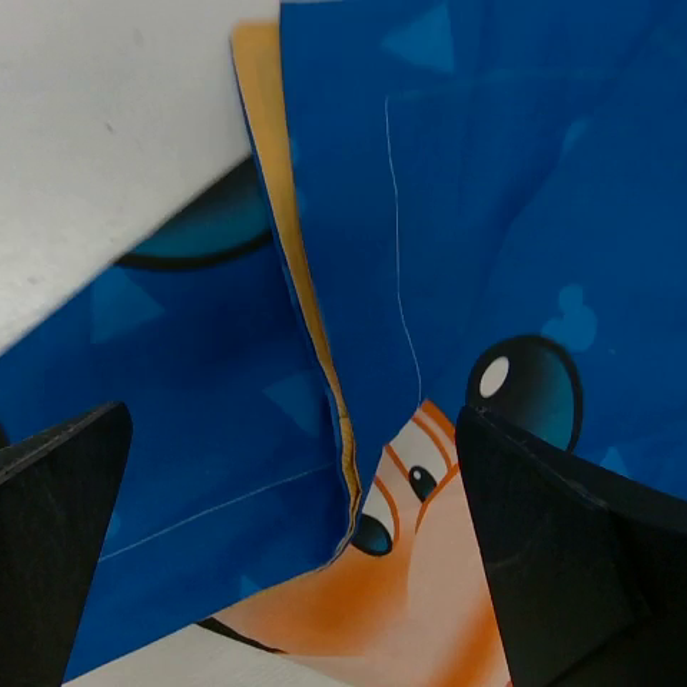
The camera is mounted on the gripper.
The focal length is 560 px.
fingers to the orange underside @ column 317, row 329 how far
(Unit: centimeters)
10.7 cm
